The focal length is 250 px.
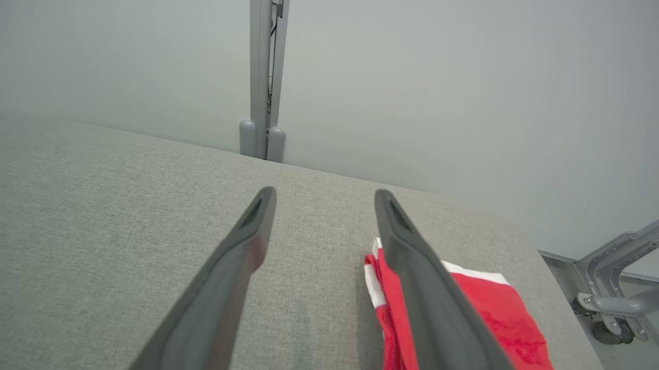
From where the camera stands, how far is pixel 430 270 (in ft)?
0.223

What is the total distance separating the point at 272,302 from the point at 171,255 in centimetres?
9.0

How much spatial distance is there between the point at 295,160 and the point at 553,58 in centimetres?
55.6

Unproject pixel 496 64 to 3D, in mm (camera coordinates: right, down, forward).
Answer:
(308, -216, 447)

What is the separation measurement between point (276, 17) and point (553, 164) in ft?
2.280

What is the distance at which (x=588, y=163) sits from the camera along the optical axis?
567 millimetres

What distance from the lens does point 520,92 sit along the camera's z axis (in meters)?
0.478

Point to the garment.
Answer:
[488,303]

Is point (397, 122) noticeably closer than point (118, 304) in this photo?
No

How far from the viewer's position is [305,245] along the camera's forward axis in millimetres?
236

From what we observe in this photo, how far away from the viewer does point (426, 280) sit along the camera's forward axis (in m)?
0.066

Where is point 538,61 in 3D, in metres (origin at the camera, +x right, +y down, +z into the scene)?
(0.383, -0.219, 0.437)

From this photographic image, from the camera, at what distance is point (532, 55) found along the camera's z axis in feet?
1.414

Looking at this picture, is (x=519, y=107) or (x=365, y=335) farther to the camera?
(x=519, y=107)

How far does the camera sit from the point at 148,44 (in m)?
0.459

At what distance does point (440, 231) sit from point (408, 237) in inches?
9.91

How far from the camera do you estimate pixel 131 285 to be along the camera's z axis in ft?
0.579
